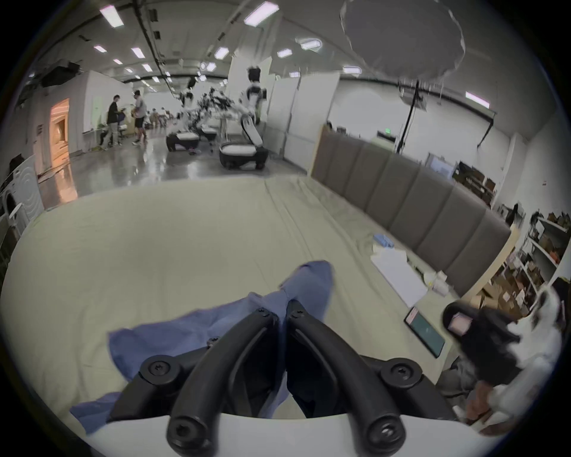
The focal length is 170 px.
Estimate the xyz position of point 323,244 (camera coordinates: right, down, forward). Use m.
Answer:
(0.118, 0.048, 0.516)

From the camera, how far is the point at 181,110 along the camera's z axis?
240.0 centimetres

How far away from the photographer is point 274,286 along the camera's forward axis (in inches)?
14.10

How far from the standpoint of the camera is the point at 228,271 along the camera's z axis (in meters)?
0.365

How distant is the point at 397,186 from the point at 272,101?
386.9 cm

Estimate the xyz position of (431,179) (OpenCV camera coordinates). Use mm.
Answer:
(570, -194, 482)

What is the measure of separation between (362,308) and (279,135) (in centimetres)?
363.6

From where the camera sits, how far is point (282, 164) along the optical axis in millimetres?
3013

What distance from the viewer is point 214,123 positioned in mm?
3940

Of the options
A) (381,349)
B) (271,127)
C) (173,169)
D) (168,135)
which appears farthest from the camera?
(271,127)

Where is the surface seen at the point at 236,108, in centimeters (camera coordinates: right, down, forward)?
(-60.8, -150.6, 169.9)

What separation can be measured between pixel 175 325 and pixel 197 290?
0.091 meters

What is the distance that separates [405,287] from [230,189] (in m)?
0.780

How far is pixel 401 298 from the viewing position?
383mm

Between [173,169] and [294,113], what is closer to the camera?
[173,169]

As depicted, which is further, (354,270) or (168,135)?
(168,135)

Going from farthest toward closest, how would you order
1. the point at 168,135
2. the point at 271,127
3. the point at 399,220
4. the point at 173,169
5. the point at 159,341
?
the point at 271,127 → the point at 168,135 → the point at 173,169 → the point at 399,220 → the point at 159,341

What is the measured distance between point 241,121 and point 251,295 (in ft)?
7.988

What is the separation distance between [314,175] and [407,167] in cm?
60.9

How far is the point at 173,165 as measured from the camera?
84.26 inches

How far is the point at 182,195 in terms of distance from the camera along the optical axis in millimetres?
603

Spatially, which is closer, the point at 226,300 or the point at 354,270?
the point at 226,300

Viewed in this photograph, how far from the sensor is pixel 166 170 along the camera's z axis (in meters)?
1.987
